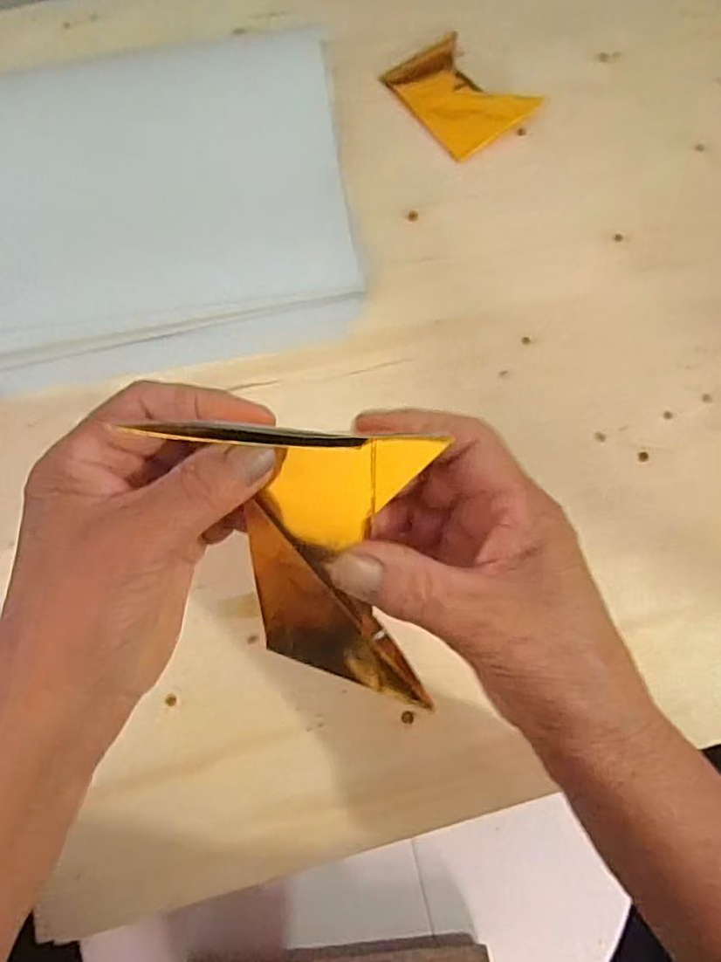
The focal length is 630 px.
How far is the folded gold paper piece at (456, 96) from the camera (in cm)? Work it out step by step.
Edge pixels: (424, 48), (506, 136)
Real span ≈ 8.7 cm
Span in pixels = √((506 - 424)² + (136 - 48)²) = 120 px
Distance from the camera = focal length × real span / span in pixels = 630 × 8.7 / 120 = 45.7 cm
